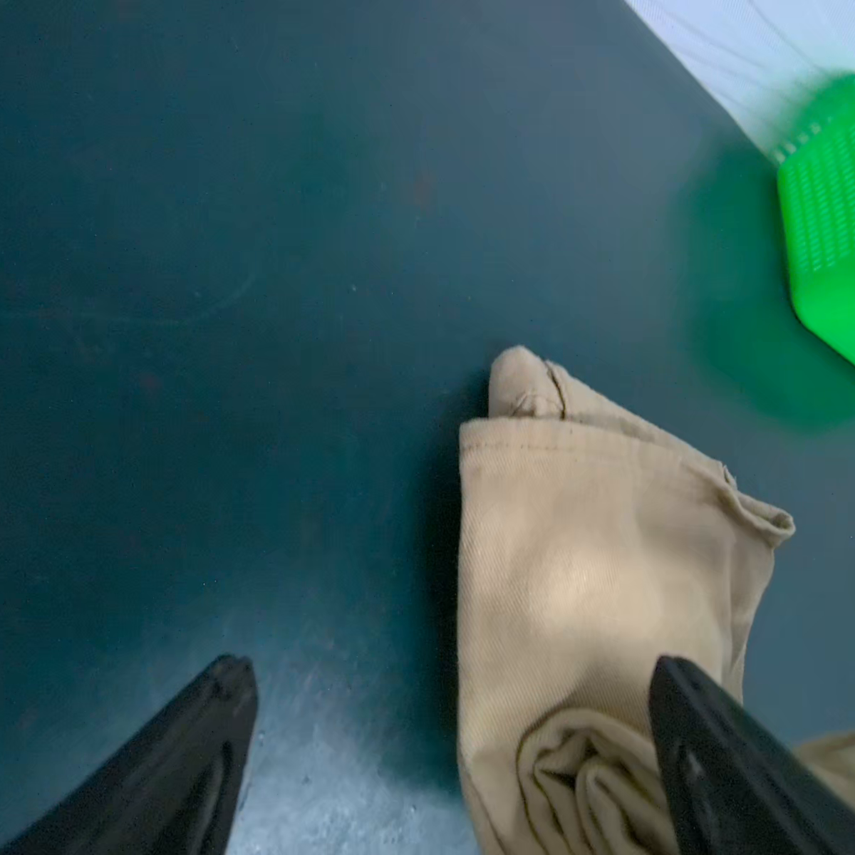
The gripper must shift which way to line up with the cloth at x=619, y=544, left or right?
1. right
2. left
1. right

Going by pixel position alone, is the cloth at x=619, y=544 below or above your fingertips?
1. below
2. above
2. above

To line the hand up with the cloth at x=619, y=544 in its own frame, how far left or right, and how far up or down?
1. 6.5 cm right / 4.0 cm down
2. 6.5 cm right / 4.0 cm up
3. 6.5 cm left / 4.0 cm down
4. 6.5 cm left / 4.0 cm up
1. 6.5 cm right / 4.0 cm down

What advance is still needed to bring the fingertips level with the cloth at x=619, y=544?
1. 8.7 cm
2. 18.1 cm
1. 8.7 cm

